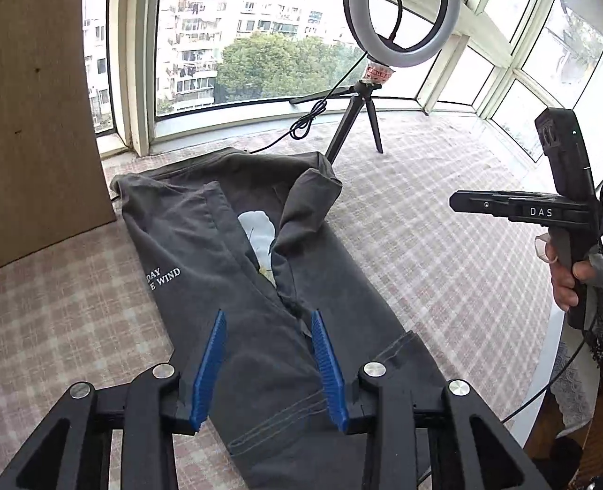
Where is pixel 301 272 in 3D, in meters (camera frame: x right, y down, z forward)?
(0.000, 0.027, 0.286)

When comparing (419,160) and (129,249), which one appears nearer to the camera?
(129,249)

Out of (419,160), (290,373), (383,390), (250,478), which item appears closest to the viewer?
(383,390)

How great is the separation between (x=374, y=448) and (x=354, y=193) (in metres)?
0.358

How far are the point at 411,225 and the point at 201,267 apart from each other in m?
0.278

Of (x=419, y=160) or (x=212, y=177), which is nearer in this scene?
(x=212, y=177)

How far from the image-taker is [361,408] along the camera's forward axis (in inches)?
2.67

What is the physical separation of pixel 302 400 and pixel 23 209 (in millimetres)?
328

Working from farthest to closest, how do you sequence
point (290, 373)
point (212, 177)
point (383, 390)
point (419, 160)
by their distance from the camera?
point (419, 160) > point (212, 177) > point (290, 373) > point (383, 390)

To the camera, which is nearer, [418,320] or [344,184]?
[418,320]

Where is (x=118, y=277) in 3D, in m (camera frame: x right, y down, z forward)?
(-0.182, 0.034, 0.248)

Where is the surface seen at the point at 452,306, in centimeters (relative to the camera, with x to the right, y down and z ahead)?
(19.0, 7.7, 32.1)

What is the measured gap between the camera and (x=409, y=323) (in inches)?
11.41

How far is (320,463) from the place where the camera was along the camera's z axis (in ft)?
0.602

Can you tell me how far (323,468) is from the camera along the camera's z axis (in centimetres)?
18.2

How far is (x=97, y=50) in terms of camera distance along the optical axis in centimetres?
21.4

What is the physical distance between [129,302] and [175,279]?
0.179ft

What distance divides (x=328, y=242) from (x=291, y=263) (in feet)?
0.175

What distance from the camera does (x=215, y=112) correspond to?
423 mm

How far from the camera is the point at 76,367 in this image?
0.188 meters

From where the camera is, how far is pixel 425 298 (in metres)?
0.316

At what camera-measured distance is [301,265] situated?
0.291 metres

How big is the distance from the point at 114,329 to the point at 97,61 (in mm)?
306
